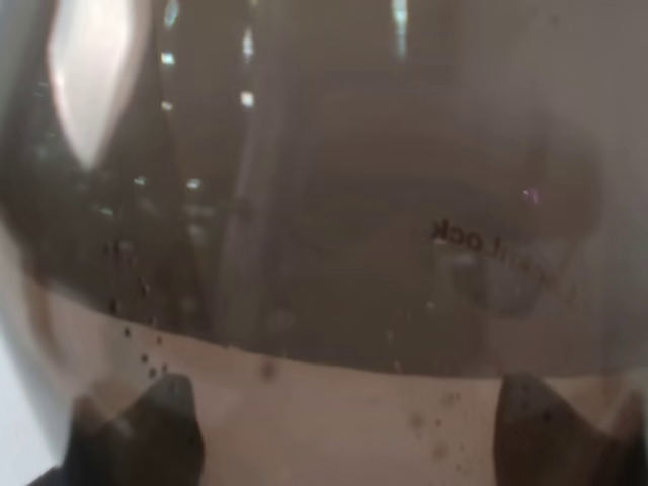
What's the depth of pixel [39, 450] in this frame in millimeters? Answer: approx. 231 mm
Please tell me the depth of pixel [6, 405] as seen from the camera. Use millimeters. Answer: approx. 245 mm
